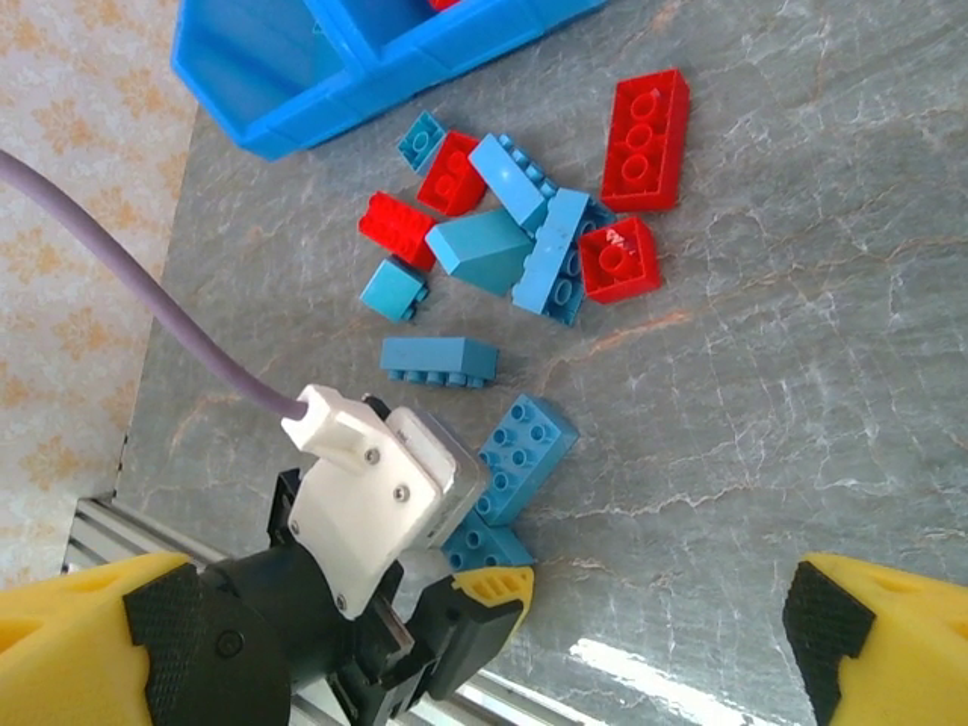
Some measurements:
Question: Would tapping the red lego located at (651, 114) from the right move it closer to the middle of the image?
Answer: yes

Question: Would shoving the red lego located at (651, 114) rightward bring it closer to the middle of the picture?
Answer: no

